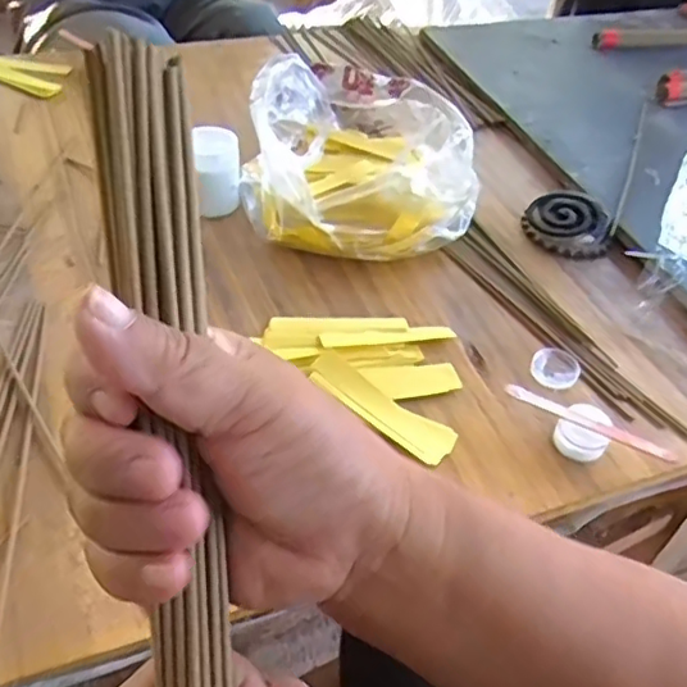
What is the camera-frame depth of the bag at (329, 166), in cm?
69.0
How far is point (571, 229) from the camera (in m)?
0.673
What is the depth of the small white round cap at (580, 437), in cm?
52.0
